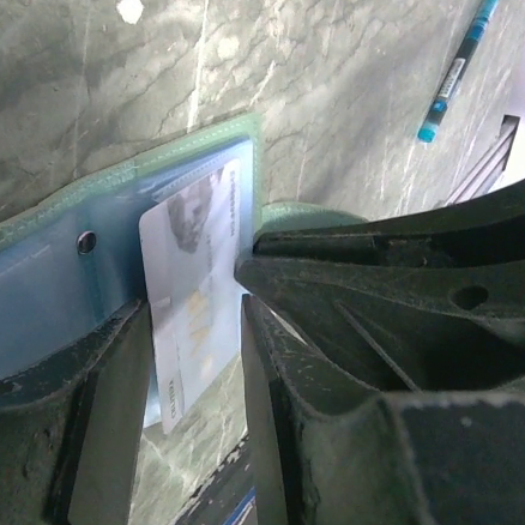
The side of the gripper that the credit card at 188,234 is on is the left.
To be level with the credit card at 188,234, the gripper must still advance 1.9 centimetres.
